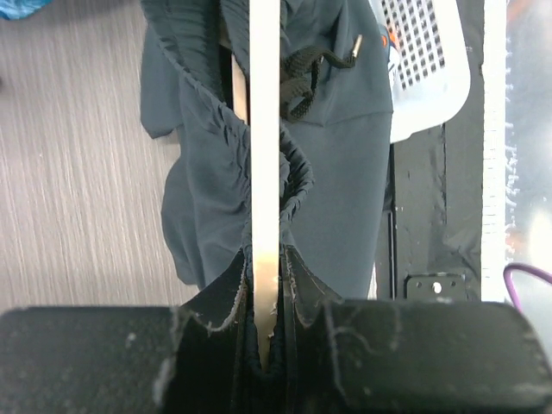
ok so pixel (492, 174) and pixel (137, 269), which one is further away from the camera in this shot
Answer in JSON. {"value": "pixel (137, 269)"}
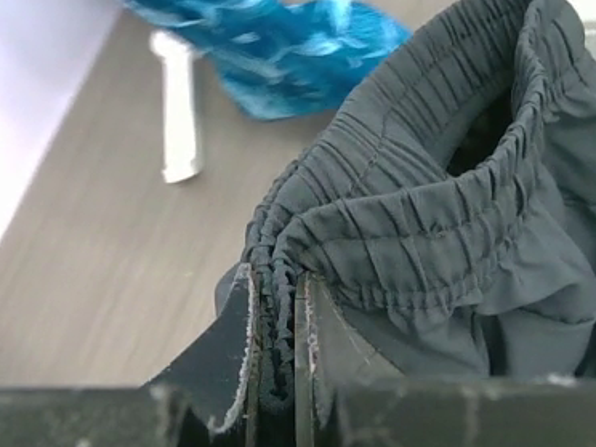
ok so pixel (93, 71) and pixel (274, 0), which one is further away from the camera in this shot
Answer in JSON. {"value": "pixel (93, 71)"}
